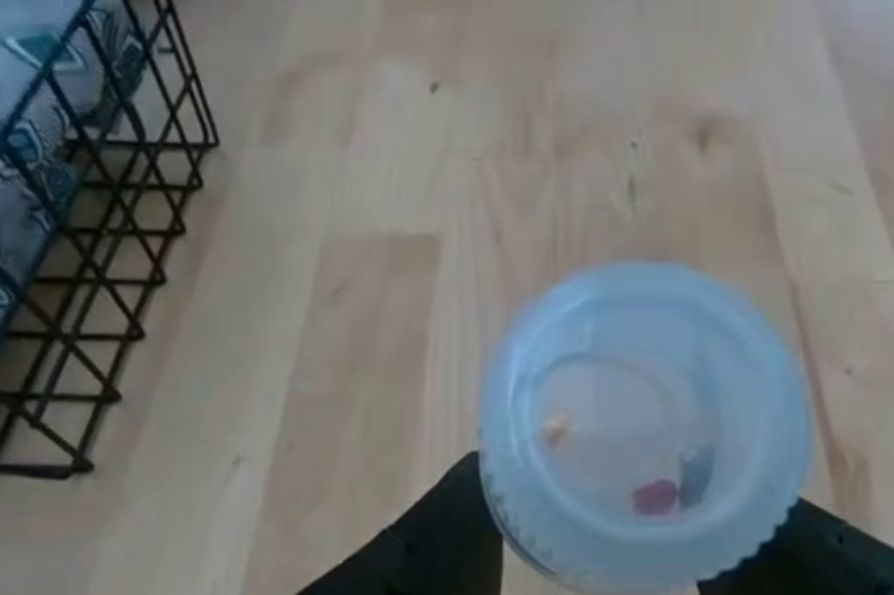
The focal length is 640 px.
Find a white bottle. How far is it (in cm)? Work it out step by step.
Position in the image: (644, 431)
Edge pixels: (646, 263), (646, 594)
Size in the image = 594 - 263 = 331 px
True size ~ 3.7 cm
Depth = focal length * true size / size in the image = 640 * 3.7 / 331 = 7.2 cm
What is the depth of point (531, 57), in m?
0.32
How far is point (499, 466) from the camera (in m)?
0.07
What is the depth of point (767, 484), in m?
0.07
